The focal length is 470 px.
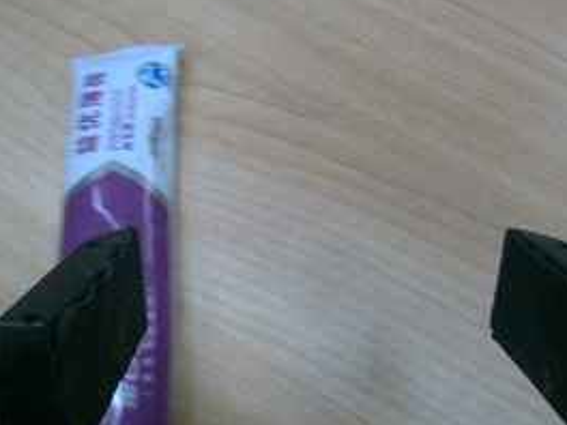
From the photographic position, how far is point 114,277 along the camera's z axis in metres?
0.08

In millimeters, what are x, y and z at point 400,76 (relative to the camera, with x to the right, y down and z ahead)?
(49, -57, 196)

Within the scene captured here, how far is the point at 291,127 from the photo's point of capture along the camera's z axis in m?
0.18

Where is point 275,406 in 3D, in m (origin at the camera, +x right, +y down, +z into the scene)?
(-0.002, 0.060, 0.143)

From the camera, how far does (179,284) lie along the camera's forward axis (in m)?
0.16

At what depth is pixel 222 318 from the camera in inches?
6.03

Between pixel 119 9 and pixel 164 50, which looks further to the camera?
pixel 119 9

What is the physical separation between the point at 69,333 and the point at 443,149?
0.15m

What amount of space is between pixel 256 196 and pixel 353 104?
0.06 m

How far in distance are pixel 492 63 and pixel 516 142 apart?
4.0cm

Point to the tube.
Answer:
[119, 220]

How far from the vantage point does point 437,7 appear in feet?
0.70

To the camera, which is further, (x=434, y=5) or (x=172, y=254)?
(x=434, y=5)

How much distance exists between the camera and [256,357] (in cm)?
14.8

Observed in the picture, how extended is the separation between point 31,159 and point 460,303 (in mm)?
164

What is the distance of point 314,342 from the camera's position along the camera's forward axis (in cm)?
15.1

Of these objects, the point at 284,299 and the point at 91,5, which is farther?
the point at 91,5

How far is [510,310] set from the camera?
90mm
